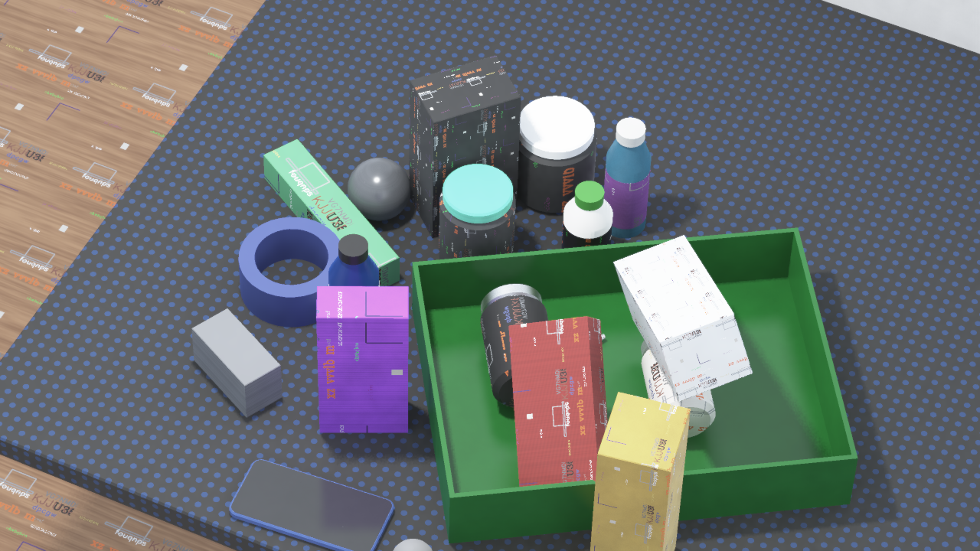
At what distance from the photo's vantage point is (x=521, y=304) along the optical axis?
3.346 m

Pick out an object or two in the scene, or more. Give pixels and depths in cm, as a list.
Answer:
- bottle (628,178): 342.8 cm

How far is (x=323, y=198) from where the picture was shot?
347.6 centimetres

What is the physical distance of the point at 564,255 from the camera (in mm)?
3390

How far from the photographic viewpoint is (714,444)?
130.78 inches

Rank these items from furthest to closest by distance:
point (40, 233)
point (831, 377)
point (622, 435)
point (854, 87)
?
point (40, 233) → point (854, 87) → point (831, 377) → point (622, 435)

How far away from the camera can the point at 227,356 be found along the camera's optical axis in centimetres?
331.8

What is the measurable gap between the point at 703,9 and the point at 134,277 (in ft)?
2.404

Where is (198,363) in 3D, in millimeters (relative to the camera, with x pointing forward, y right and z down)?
(3374, -296, 90)

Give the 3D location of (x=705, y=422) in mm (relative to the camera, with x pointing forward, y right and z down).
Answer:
(3304, 215, 147)

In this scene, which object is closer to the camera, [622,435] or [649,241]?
[622,435]

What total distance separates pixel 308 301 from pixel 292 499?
231mm

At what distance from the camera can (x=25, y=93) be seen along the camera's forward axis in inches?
178.80

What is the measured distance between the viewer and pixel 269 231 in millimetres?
3432

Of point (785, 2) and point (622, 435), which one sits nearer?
point (622, 435)

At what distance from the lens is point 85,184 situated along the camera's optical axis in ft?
14.556

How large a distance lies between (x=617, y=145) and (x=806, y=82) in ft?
1.091

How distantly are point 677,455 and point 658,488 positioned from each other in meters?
0.036
